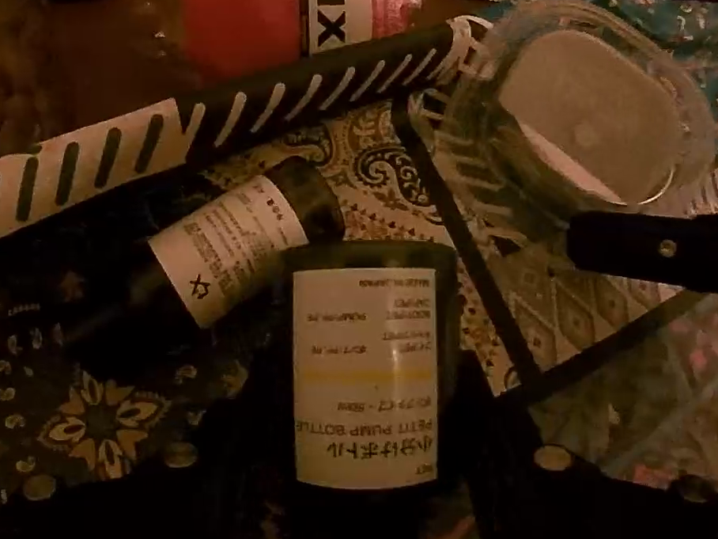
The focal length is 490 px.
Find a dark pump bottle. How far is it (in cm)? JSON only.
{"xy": [371, 359], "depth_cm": 8.9}
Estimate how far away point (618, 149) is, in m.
0.15
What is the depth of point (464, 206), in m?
0.16
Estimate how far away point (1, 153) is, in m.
0.10
